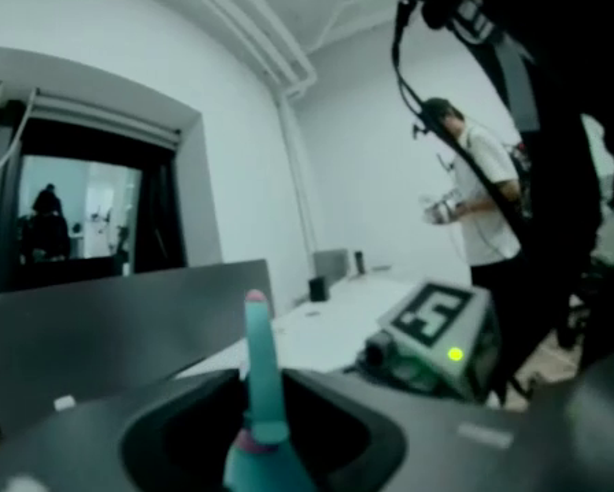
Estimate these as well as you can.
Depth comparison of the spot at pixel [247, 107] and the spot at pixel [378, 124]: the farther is the spot at pixel [378, 124].
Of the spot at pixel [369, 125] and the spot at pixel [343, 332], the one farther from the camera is the spot at pixel [369, 125].
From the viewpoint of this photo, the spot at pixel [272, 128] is 5.4 ft away.
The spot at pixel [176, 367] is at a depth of 1.1 ft.
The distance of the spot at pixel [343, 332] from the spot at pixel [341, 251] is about 3.6 ft.
